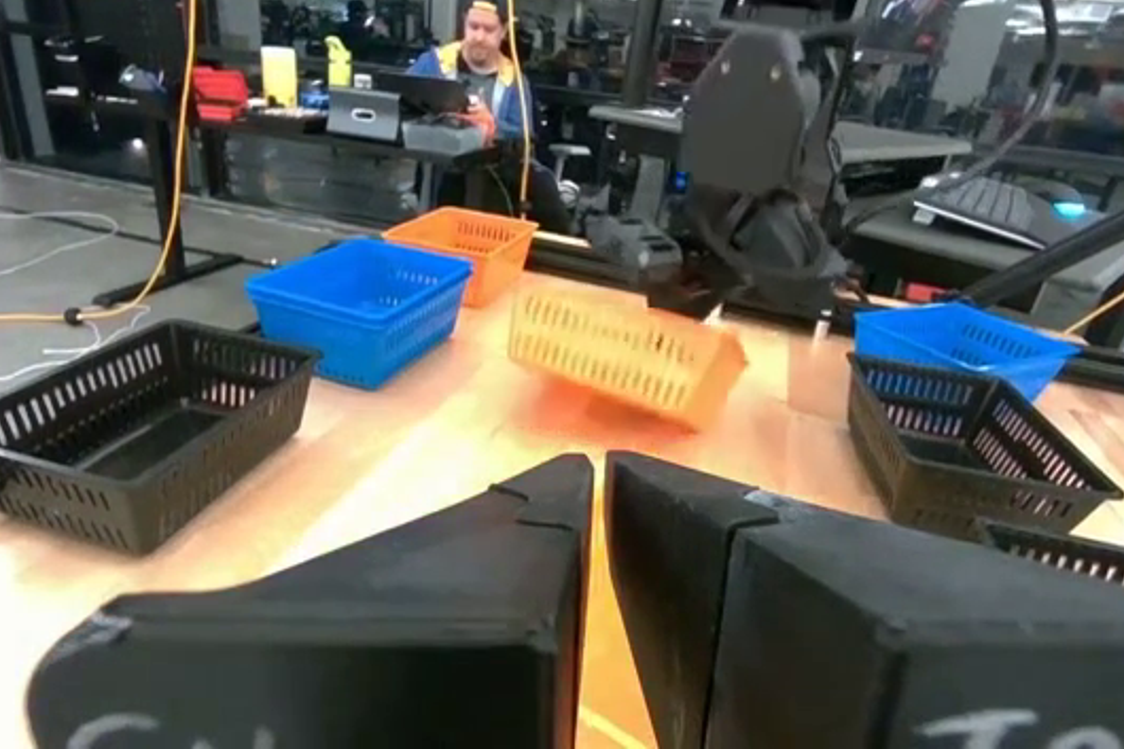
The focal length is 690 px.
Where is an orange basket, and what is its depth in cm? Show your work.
Pixel: (662, 363)
Endpoints: (610, 395), (639, 307)
Span in the image = sqrt((639 - 610)^2 + (395 - 307)^2) = 93 px
Real span: about 6.2 cm
Depth = focal length * real span / span in the image = 690 * 6.2 / 93 = 46.0 cm
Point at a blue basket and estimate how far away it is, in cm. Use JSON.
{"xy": [338, 321], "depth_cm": 48.7}
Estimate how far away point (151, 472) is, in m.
0.324
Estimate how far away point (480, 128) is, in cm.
206.0
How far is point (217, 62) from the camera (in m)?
2.367
